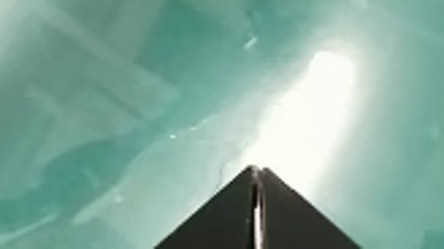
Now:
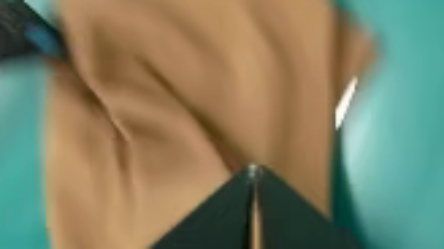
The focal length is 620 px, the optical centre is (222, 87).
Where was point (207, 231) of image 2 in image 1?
on the gripper
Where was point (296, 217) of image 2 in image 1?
on the gripper
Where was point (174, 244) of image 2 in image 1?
on the gripper
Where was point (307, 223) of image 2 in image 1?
on the gripper
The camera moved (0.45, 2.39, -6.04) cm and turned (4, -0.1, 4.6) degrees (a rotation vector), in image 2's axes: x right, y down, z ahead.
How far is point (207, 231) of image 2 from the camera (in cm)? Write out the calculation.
Same point in image 1: it moves with the camera, so can't triangulate
Depth by eye ≈ 12.5 cm
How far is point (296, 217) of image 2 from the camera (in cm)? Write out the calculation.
Same point in image 1: it moves with the camera, so can't triangulate
Depth by eye ≈ 13.5 cm
